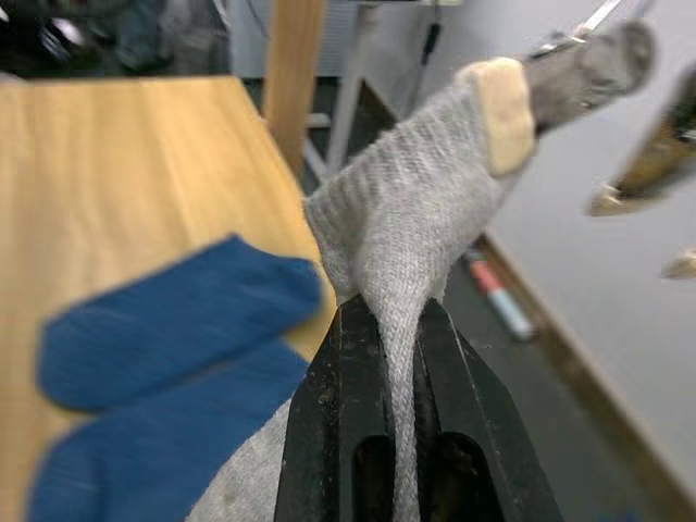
(1) Tell me the distance from the viewpoint to the spot at pixel (x=248, y=464).
[1] 2.0 inches [2] 1.2 inches [3] 3.5 inches
Solution: 3
(2) Tell me the distance from the viewpoint to the light grey sock at (x=397, y=216).
[1] 2.0 inches [2] 3.4 inches [3] 1.2 inches [4] 0.7 inches
Solution: 2
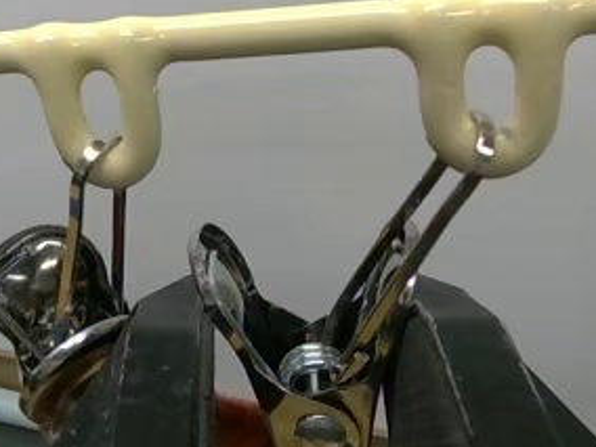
(3) Tell me the distance from the viewpoint to the spot at pixel (x=429, y=78).
[1] 1.5 inches [2] 3.1 inches [3] 6.5 inches [4] 0.7 inches
Solution: 2
(4) Tell me the distance from the viewpoint to the spot at pixel (x=324, y=326).
[1] 2.6 inches [2] 3.9 inches [3] 5.8 inches
Solution: 2
